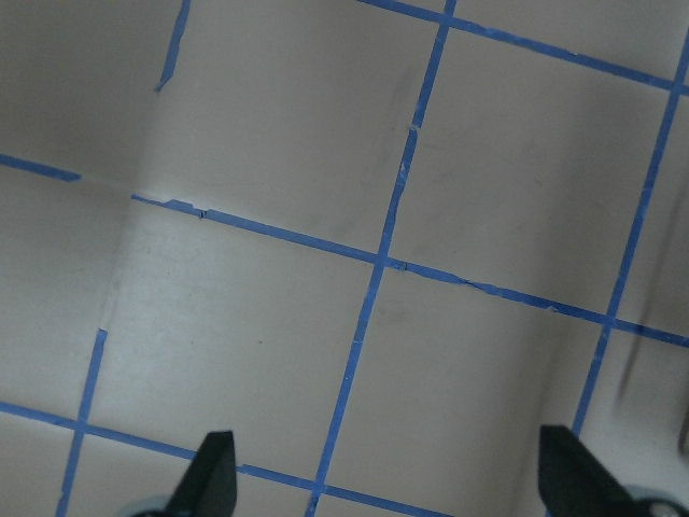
| depth of pixel x=530, y=437 | 51 cm |
| pixel x=233, y=109 depth | 48 cm |
| lens-to-pixel x=492, y=198 distance | 49 cm |
| estimated depth of pixel x=468, y=494 | 51 cm |
| distance camera to pixel x=37, y=241 | 49 cm |
| camera depth of pixel x=440, y=169 | 49 cm |
| pixel x=492, y=198 to pixel x=440, y=169 straight line | 6 cm |
